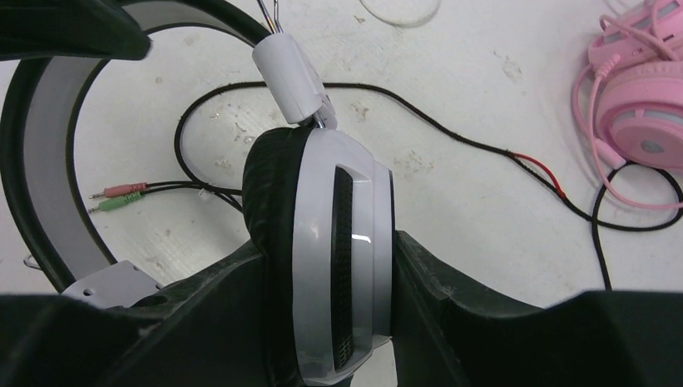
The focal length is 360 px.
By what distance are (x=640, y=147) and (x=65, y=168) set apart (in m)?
0.426

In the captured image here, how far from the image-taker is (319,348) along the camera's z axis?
106mm

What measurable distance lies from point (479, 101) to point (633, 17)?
13.7 centimetres

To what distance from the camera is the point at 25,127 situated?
0.533 feet

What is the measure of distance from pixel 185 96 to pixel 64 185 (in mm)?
169

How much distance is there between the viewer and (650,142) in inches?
11.85

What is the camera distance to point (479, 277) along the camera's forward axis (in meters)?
0.328

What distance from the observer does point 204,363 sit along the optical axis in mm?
63

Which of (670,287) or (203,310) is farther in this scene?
(670,287)

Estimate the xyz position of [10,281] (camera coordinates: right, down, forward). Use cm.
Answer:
(-27.4, 7.3, 29.6)

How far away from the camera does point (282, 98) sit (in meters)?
0.129

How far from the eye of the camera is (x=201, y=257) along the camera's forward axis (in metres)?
0.311

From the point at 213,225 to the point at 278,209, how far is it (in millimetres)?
229

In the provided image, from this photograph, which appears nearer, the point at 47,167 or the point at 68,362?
the point at 68,362

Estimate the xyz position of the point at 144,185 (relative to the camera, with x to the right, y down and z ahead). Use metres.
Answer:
(-0.171, -0.007, 0.311)

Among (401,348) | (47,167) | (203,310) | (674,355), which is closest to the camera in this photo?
(674,355)

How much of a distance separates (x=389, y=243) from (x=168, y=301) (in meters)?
0.064

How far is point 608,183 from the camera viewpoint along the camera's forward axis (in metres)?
0.338

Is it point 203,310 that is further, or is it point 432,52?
point 432,52

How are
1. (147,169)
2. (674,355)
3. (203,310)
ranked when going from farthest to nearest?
(147,169), (203,310), (674,355)

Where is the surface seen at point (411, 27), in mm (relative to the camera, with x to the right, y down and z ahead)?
(70, -166, 357)

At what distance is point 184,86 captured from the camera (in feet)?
1.082

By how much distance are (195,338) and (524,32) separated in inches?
16.47
